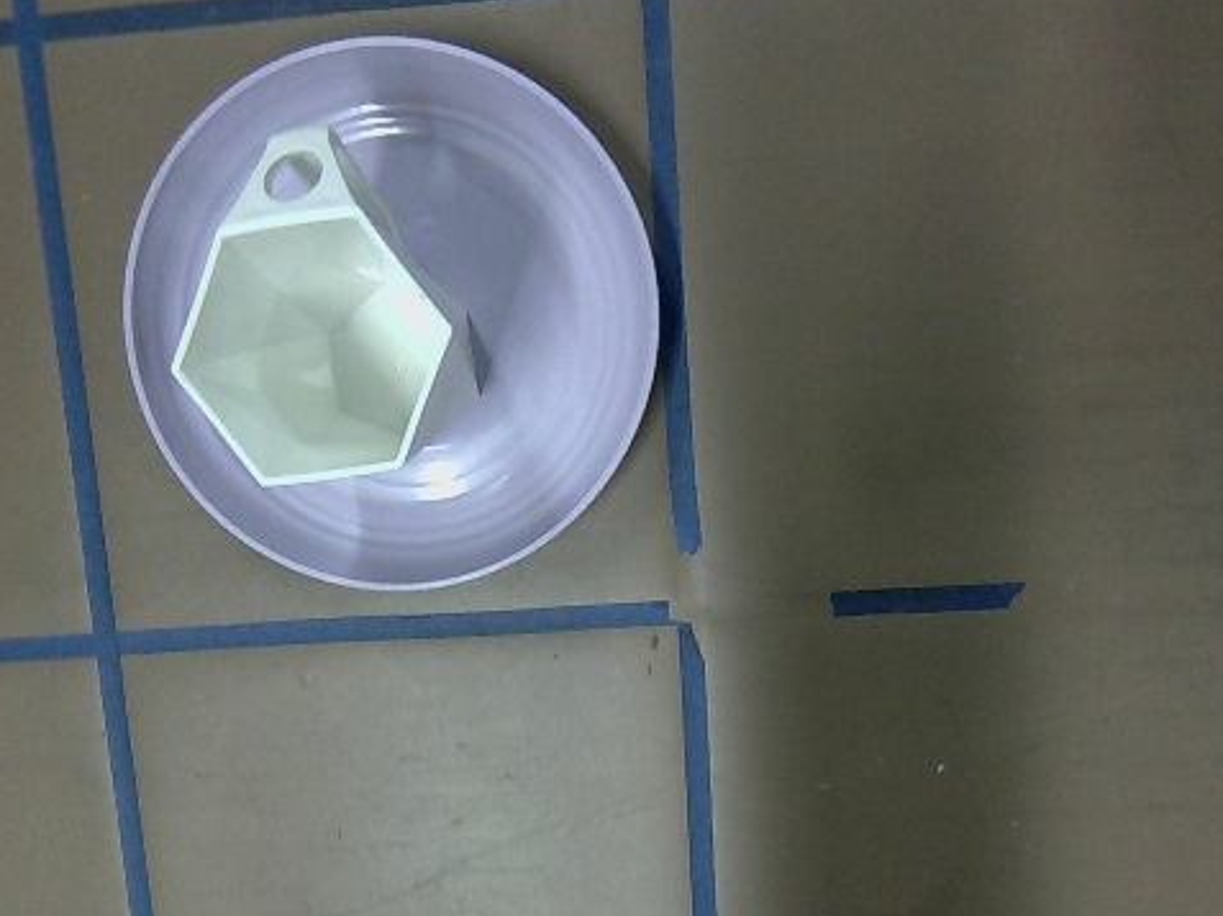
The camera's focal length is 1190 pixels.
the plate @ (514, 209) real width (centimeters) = 20.1
